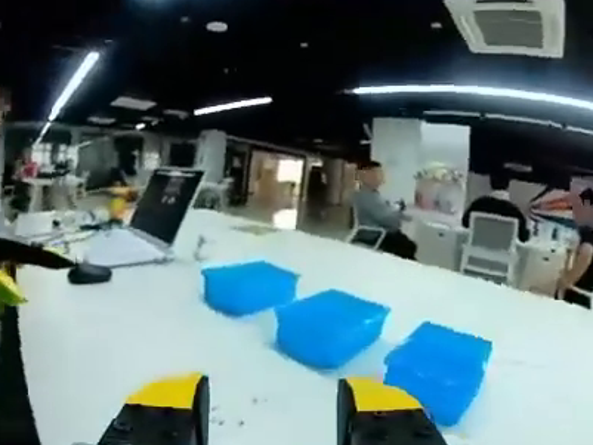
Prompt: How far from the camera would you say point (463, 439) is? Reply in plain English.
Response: It's about 0.24 meters away.

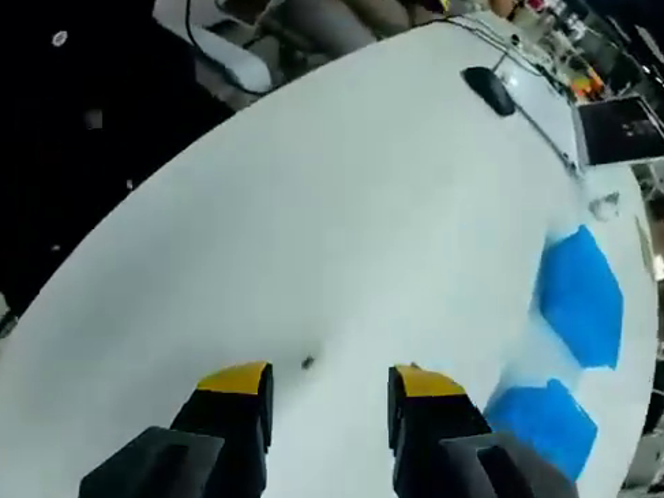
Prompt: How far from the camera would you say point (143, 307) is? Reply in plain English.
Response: It's about 0.15 meters away.

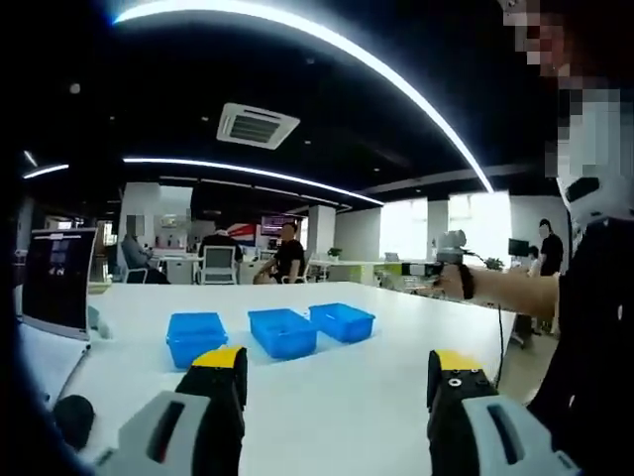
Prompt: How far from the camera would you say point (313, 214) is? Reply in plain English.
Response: It's about 5.29 meters away.

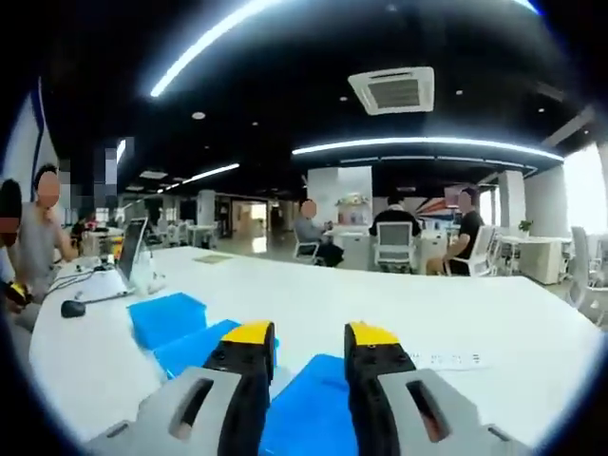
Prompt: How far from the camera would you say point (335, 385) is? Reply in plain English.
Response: It's about 0.19 meters away.

